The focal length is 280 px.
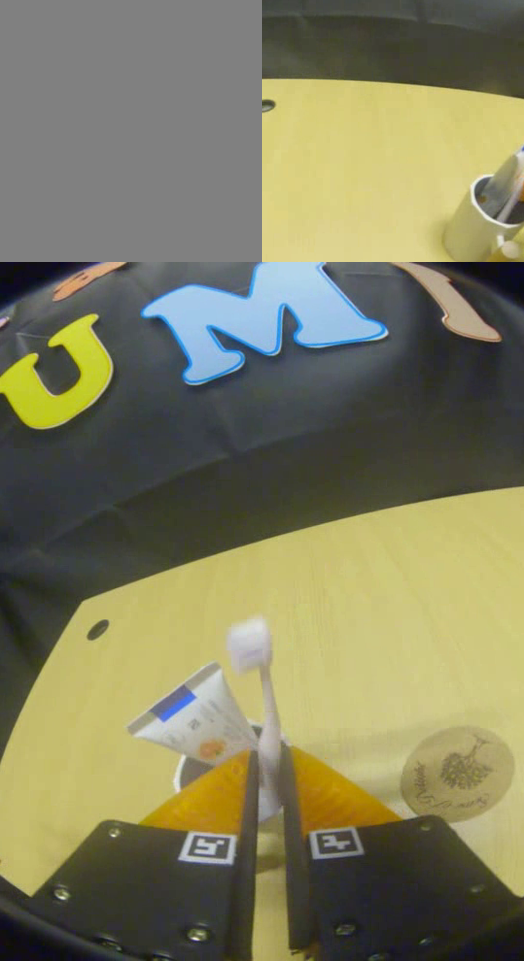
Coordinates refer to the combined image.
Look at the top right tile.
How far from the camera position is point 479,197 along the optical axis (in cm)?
31.9

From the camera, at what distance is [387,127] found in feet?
1.817

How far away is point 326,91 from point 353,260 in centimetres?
48.0

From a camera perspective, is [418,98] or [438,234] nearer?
[438,234]

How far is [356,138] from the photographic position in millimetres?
508

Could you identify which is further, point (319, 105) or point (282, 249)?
point (319, 105)

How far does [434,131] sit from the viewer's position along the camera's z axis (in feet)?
1.850

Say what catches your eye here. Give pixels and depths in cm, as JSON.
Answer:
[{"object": "light wooden desktop", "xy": [312, 191], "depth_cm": 38.5}]

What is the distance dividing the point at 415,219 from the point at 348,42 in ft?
1.718

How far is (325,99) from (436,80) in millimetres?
323

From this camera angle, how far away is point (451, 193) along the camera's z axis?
419 mm

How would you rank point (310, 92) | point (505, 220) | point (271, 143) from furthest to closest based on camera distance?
point (310, 92) > point (271, 143) > point (505, 220)

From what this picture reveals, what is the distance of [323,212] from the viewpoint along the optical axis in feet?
1.162

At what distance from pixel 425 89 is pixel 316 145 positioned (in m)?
0.376

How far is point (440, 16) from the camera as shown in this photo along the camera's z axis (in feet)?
2.188

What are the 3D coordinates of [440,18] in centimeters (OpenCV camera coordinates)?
(14.0, -33.4, 67.0)

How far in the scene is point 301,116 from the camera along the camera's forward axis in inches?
21.84

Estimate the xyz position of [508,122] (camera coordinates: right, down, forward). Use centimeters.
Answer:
(29.3, -3.0, 65.2)
